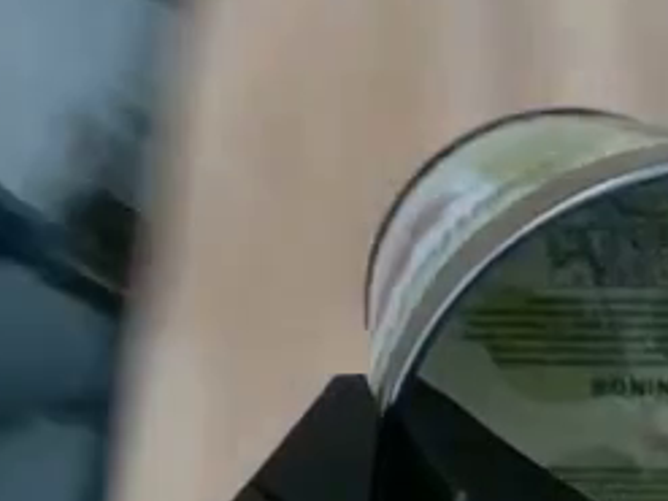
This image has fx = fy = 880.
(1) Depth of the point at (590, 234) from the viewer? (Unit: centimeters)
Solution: 12.7 cm
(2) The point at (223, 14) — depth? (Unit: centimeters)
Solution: 43.0 cm
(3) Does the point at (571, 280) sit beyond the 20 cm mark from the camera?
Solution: nope
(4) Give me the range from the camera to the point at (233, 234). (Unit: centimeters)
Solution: 38.3 cm
